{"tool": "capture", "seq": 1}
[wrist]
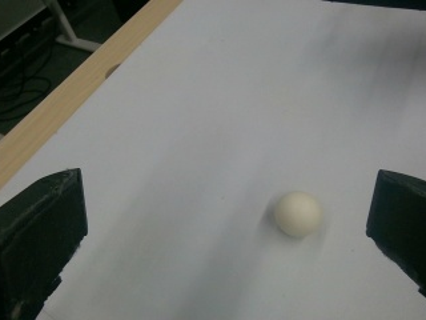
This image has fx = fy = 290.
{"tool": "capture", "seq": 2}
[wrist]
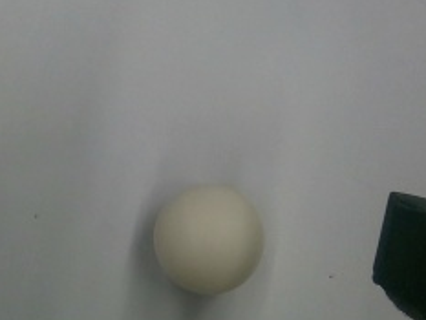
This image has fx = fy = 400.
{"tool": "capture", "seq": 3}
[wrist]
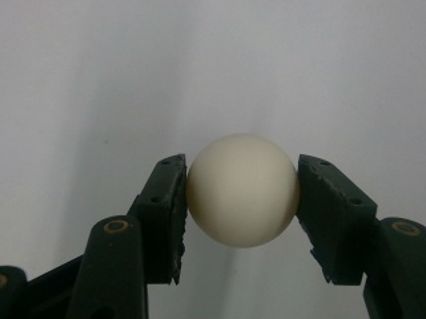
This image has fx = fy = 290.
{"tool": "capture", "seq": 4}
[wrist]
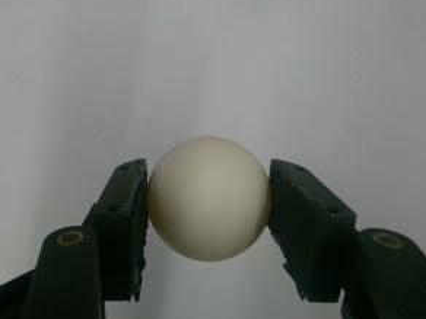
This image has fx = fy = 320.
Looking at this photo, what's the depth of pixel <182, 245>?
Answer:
Around 8.4 cm
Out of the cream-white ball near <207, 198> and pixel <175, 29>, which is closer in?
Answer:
The cream-white ball near <207, 198>
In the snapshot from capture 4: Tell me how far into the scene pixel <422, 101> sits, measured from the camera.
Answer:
Around 23.1 cm
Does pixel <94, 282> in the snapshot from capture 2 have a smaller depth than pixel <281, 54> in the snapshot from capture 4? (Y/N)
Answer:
Y
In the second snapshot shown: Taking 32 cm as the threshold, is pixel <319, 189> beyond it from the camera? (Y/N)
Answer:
N
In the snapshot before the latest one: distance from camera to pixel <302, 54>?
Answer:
Around 16.6 cm
